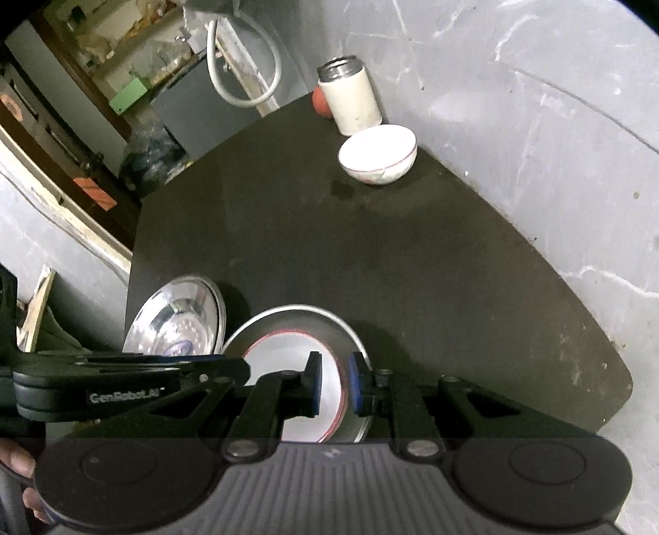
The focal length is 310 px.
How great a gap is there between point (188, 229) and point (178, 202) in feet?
0.38

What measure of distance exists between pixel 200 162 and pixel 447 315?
582mm

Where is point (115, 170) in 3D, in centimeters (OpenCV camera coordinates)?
(-151.5, -79.7, 159.6)

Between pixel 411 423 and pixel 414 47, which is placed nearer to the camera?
pixel 411 423

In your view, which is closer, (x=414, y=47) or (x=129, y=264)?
(x=414, y=47)

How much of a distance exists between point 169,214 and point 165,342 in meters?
0.29

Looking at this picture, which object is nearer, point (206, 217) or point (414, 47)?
point (414, 47)

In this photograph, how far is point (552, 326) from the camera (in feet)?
0.62

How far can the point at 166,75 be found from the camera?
1357mm

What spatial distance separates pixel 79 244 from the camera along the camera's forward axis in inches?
30.78

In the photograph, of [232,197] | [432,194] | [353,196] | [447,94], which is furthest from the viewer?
[232,197]

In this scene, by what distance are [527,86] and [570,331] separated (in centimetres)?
17.7

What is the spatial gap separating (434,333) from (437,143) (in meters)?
0.21

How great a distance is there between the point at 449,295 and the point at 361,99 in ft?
0.93

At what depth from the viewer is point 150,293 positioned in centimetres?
39.6

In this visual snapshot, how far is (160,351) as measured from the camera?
311 mm

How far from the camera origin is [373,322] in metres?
0.25

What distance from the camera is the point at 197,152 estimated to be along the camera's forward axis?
111.3cm

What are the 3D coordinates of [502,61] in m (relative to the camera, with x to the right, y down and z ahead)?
(0.109, -0.147, 0.138)

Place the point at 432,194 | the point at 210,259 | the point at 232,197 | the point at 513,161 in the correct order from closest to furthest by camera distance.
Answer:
the point at 513,161, the point at 432,194, the point at 210,259, the point at 232,197

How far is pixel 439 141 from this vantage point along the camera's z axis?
0.30m

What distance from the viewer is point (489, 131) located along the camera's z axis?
20.5cm

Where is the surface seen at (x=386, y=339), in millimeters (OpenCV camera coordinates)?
(40, 42, 238)
